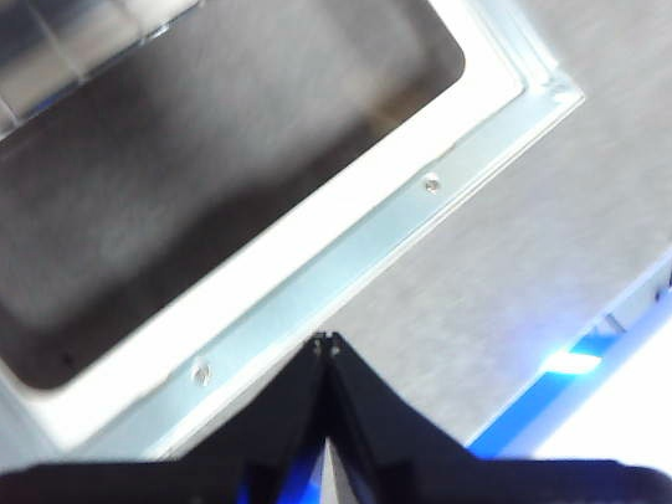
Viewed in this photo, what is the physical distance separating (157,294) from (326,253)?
0.269ft

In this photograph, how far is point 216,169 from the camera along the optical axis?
0.260 m

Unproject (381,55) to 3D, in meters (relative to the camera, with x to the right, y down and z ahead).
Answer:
(0.023, -0.099, 0.280)

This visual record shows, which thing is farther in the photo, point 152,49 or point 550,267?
point 550,267

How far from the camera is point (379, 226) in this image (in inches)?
9.20

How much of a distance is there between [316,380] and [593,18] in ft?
0.956

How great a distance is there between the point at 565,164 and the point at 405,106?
94 millimetres

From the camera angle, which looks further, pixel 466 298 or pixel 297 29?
pixel 466 298

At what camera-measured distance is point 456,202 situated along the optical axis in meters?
0.240

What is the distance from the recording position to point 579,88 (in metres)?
0.307

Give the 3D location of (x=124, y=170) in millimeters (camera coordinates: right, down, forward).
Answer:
(-94, -36, 249)

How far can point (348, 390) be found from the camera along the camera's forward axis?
0.100m

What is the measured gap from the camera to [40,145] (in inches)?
9.47

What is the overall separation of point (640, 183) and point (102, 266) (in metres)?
0.282

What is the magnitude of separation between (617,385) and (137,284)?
0.845 feet

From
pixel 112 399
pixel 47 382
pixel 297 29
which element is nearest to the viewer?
pixel 112 399

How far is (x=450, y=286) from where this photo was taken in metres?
0.288

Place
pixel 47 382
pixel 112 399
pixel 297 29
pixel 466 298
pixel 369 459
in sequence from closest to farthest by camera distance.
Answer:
pixel 369 459 < pixel 112 399 < pixel 47 382 < pixel 297 29 < pixel 466 298

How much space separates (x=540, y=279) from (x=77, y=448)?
230 mm

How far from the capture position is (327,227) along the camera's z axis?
9.05 inches

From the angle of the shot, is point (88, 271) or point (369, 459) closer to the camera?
point (369, 459)

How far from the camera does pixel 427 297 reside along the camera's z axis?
11.22 inches

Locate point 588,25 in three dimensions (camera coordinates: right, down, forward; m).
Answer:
(0.137, -0.124, 0.308)
